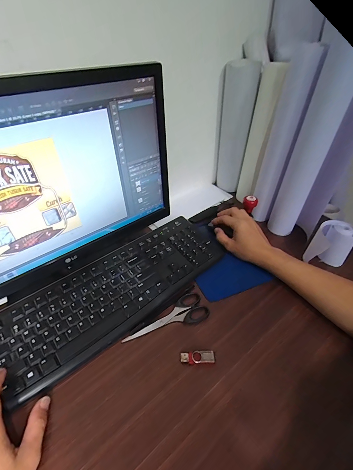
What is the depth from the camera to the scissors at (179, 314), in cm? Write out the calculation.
Edges: (121, 342), (200, 296)
Actual size across the line of sight ≈ 15.8 cm
Size in the image = √((200 - 121)² + (342 - 296)²) = 91 px
Focal length ≈ 240 px
Distance from the camera = focal length × actual size / size in the image = 240 × 15.8 / 91 = 41.7 cm
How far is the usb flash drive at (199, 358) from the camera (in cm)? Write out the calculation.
Edges: (179, 358), (215, 356)
Actual size across the line of sight ≈ 5.4 cm
Size in the image = √((215 - 179)² + (358 - 356)²) = 36 px
Distance from the camera = focal length × actual size / size in the image = 240 × 5.4 / 36 = 36.0 cm
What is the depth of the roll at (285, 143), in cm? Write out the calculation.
Edges: (315, 42), (254, 217)
Actual size across the line of sight ≈ 39.7 cm
Size in the image = √((315 - 254)² + (217 - 42)²) = 185 px
Distance from the camera = focal length × actual size / size in the image = 240 × 39.7 / 185 = 51.5 cm
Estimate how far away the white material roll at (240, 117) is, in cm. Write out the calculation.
Edges: (245, 58), (223, 190)
Actual size across the line of sight ≈ 35.1 cm
Size in the image = √((245 - 223)² + (190 - 58)²) = 134 px
Distance from the camera = focal length × actual size / size in the image = 240 × 35.1 / 134 = 62.9 cm
